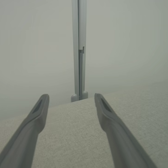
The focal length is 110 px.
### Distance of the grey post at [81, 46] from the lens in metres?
0.608

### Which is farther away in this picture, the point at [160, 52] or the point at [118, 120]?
point at [160, 52]

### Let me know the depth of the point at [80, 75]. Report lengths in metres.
0.668

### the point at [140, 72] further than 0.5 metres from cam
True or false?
true

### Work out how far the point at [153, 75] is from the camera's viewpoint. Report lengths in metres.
0.959

